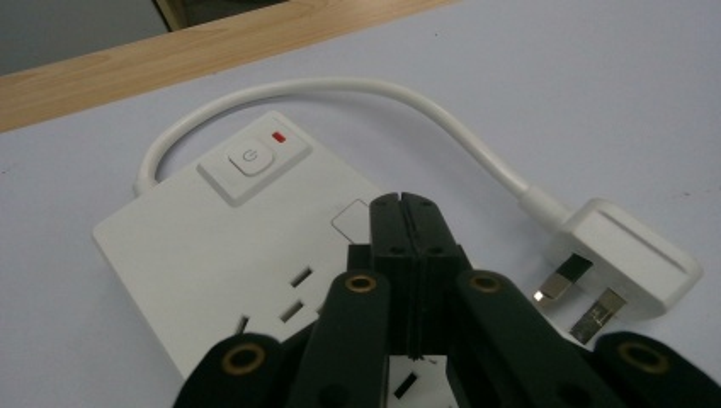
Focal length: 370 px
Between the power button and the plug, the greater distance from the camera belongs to the power button.
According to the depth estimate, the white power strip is 12 cm from the camera.
